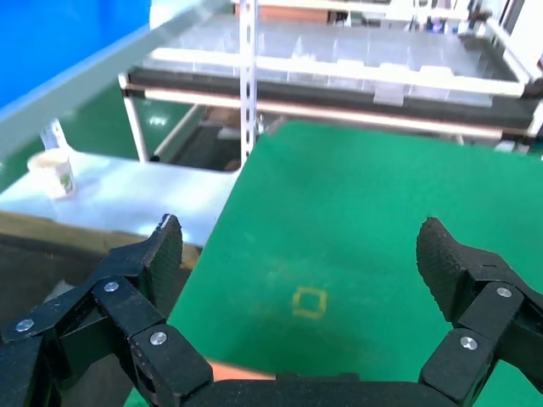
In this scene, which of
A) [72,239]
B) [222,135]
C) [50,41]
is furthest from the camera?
[222,135]

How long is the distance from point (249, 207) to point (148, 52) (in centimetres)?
28.6

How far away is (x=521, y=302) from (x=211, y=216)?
0.621 metres

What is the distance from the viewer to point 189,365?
8.0 cm

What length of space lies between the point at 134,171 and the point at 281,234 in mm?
429

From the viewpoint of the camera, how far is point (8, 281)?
512 mm

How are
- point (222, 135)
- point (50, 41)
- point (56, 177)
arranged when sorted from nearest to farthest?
point (50, 41) < point (56, 177) < point (222, 135)

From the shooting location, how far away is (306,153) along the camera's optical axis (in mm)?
652

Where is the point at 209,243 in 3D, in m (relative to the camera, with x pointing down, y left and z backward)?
(0.054, 0.082, -0.495)

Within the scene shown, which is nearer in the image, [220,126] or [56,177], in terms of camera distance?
[56,177]

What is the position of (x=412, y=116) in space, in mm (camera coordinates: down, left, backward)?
(-208, -338, -875)

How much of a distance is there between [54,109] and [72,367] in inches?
6.42

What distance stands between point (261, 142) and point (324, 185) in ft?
0.521

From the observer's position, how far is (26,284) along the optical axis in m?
0.510

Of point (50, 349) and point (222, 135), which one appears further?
point (222, 135)

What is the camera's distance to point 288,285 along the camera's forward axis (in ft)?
1.460

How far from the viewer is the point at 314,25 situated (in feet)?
3.849

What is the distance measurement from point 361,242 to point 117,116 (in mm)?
1691

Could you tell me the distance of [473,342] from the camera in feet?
0.273

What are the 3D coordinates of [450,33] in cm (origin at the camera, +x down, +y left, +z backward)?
(-54.9, -57.9, -117.2)

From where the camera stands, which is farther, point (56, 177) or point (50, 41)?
point (56, 177)

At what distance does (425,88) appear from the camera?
0.880m

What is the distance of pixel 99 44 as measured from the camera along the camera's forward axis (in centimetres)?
24.1
